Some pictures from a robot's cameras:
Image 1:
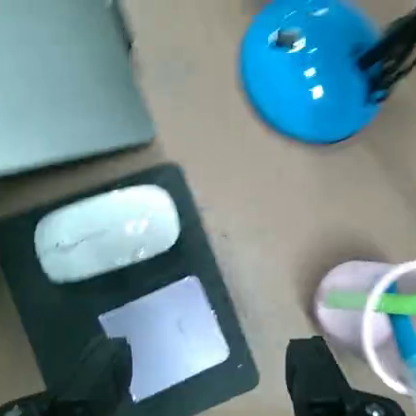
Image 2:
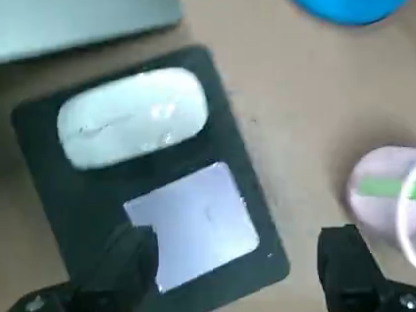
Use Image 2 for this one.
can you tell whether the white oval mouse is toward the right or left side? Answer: left
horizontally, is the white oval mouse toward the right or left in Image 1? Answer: left
